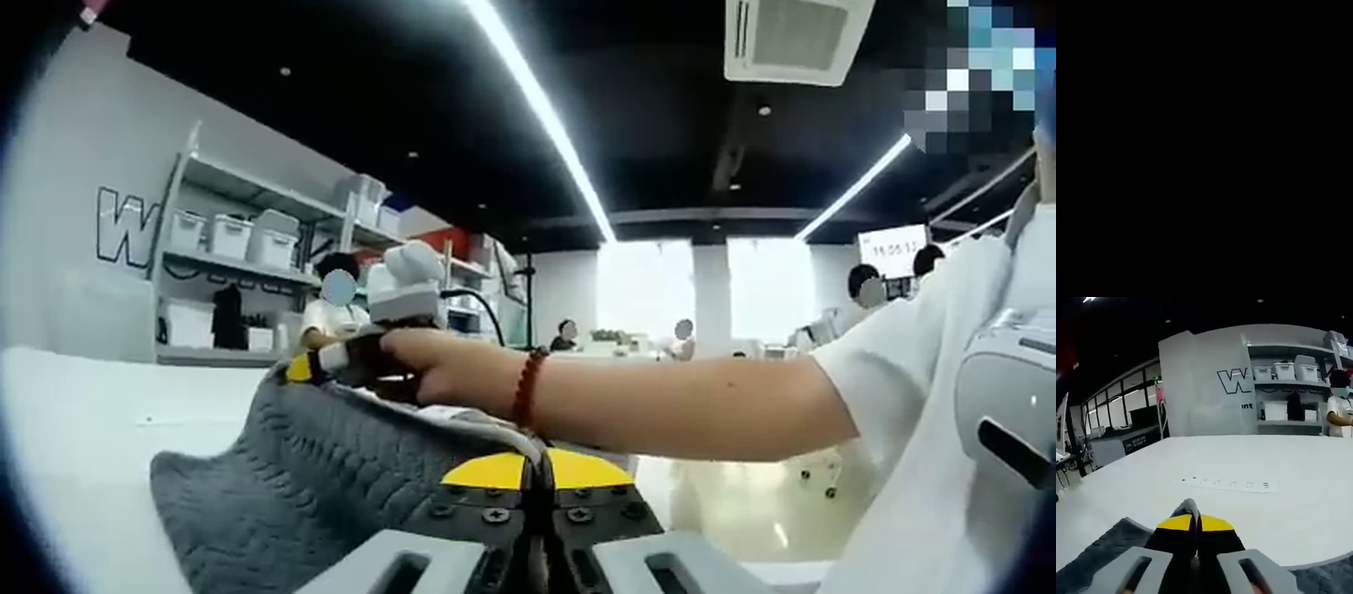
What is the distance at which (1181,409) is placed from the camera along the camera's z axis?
255.4cm

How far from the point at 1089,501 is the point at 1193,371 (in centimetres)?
257.3

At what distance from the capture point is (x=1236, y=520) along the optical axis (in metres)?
0.224

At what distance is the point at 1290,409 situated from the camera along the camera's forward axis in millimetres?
1811

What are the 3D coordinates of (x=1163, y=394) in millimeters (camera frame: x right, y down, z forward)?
(-798, -1010, 2564)

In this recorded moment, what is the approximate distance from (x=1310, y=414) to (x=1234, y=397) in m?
1.356

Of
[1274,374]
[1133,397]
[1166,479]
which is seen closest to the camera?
[1166,479]

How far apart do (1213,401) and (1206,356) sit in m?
0.892

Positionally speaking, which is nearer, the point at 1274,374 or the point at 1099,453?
the point at 1274,374

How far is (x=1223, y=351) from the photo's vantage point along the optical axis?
2.156m

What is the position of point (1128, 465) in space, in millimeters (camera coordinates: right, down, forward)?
(-337, 88, 556)

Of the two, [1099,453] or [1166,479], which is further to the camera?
[1099,453]

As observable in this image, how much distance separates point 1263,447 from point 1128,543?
60.2 cm

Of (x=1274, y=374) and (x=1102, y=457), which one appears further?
(x=1102, y=457)

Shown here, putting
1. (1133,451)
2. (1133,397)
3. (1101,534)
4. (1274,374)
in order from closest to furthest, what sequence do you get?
(1101,534), (1274,374), (1133,451), (1133,397)

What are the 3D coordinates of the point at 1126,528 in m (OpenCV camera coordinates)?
(-0.134, 0.148, 0.188)

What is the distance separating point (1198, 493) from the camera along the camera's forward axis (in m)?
0.326

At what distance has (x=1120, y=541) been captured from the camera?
16.1 centimetres

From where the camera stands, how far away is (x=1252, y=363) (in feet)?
6.478

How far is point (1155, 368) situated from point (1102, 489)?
3570mm

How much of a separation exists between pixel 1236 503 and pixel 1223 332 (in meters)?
2.888

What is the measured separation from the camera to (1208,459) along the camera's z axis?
1.763ft

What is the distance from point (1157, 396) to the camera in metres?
2.468
